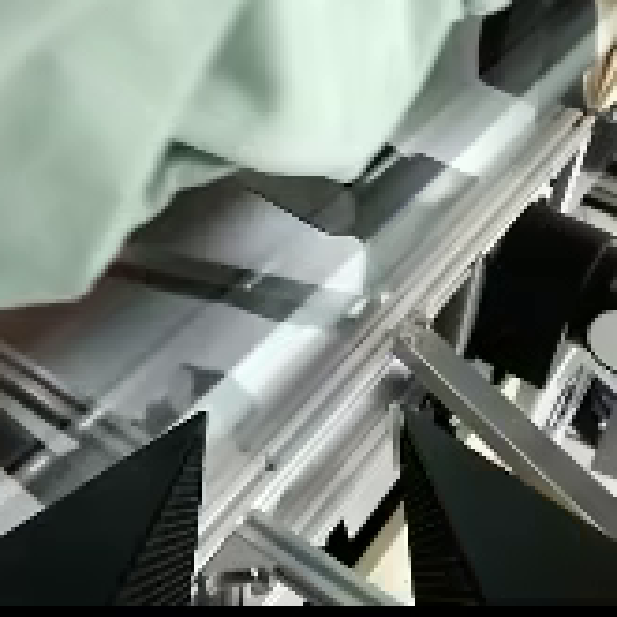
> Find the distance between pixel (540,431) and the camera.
about 21.3 inches
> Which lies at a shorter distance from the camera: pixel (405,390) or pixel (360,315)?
pixel (360,315)
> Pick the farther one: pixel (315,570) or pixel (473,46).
pixel (473,46)
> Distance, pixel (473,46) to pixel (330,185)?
about 6.0 inches
